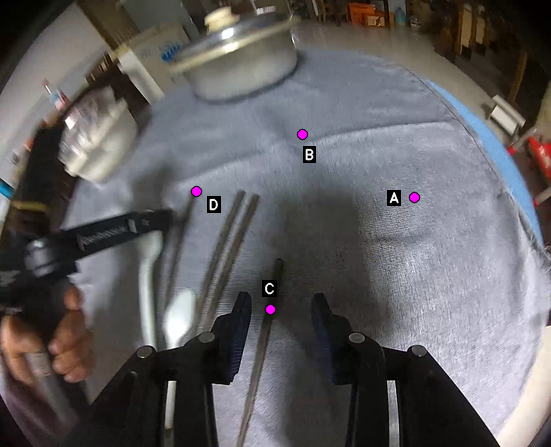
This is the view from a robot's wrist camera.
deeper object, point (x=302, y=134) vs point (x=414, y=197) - Point (x=302, y=134).
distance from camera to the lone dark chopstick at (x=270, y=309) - 140 millimetres.
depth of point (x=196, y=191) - 197 millimetres.
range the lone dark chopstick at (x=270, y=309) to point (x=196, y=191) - 137 millimetres.
